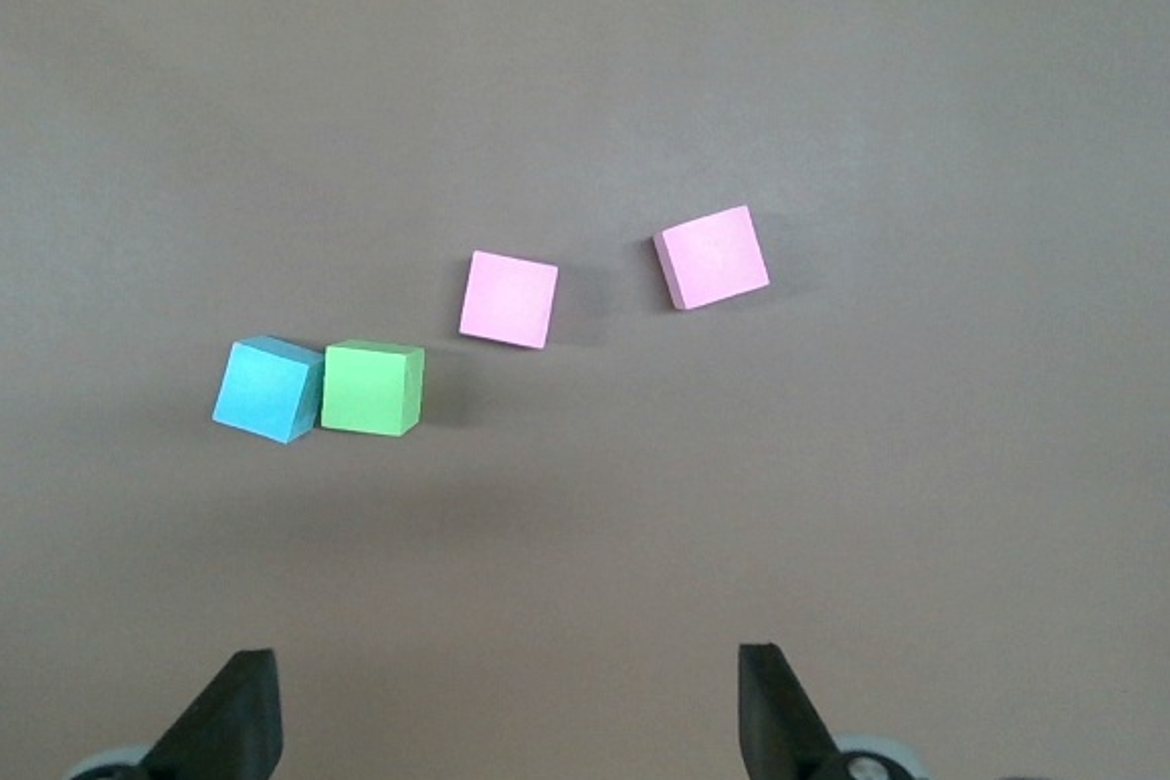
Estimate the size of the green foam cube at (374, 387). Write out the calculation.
Actual span ≈ 7.1 cm
Opposite edges: (325, 382), (421, 392)
Apparent span = √((421 − 325)² + (392 − 382)²) = 97 px
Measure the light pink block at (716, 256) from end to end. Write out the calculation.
Actual span ≈ 6.8 cm
Opposite edges: (665, 272), (758, 244)
Apparent span = √((758 − 665)² + (272 − 244)²) = 97 px
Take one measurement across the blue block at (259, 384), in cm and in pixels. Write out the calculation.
Actual span ≈ 7.0 cm
Opposite edges: (226, 375), (321, 403)
Apparent span = √((321 − 226)² + (403 − 375)²) = 99 px
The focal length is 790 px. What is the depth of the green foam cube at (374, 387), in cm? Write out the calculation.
Distance from the camera = focal length × actual span / apparent span = 790 × 7.1 / 97 = 57.8 cm
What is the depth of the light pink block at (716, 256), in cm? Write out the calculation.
Distance from the camera = focal length × actual span / apparent span = 790 × 6.8 / 97 = 55.4 cm
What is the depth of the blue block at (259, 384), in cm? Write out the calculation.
Distance from the camera = focal length × actual span / apparent span = 790 × 7.0 / 99 = 55.9 cm
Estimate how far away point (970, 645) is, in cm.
64.2
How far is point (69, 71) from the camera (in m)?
0.603
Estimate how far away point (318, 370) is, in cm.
58.5
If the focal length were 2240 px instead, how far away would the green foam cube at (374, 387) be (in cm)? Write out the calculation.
Distance from the camera = focal length × actual span / apparent span = 2240 × 7.1 / 97 = 164.0 cm
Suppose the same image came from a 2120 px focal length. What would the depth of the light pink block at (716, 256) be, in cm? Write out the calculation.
Distance from the camera = focal length × actual span / apparent span = 2120 × 6.8 / 97 = 148.6 cm
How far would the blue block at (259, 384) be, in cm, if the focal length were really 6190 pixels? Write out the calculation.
Distance from the camera = focal length × actual span / apparent span = 6190 × 7.0 / 99 = 437.7 cm
